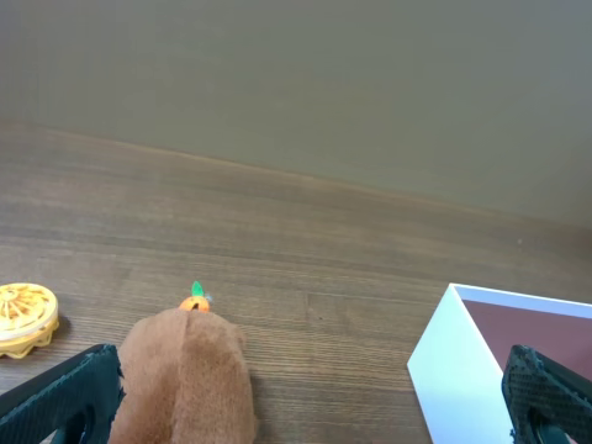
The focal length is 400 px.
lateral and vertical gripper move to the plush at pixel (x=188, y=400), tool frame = left: 58 mm / down: 82 mm
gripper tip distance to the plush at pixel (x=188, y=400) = 116 mm
